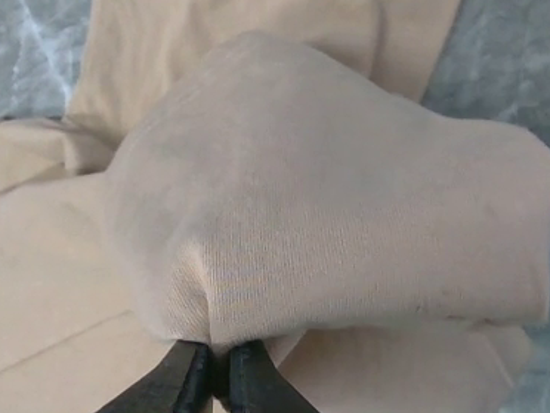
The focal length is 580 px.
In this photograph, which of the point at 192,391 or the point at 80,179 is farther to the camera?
the point at 80,179

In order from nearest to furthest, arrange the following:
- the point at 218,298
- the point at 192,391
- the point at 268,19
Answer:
the point at 192,391
the point at 218,298
the point at 268,19

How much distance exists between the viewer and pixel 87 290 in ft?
1.071

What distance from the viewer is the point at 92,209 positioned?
307mm

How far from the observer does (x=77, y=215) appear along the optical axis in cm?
31.3

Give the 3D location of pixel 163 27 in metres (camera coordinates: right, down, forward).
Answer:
(-0.056, -0.088, 0.293)

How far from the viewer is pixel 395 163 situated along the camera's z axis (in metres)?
0.164

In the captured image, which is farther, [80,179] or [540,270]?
[80,179]

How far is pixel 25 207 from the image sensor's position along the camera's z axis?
33.0 centimetres

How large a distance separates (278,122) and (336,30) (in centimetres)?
11.9

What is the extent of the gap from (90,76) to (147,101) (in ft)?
0.115

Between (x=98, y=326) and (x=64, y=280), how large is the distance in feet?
0.109

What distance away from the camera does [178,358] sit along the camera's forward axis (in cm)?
10.9

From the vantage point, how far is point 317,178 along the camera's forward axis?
15.5cm

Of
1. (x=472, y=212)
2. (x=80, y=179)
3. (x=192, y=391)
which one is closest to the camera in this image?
(x=192, y=391)

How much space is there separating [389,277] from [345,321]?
0.052ft

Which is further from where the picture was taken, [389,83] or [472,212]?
[389,83]

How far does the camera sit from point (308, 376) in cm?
17.8

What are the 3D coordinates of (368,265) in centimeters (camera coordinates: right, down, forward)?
(2.3, 1.5, 14.5)

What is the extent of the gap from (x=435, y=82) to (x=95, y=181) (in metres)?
0.173

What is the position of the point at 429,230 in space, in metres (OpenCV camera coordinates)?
(0.040, 0.006, 0.153)

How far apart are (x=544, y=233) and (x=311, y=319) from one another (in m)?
0.074

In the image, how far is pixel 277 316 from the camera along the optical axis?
0.441 feet
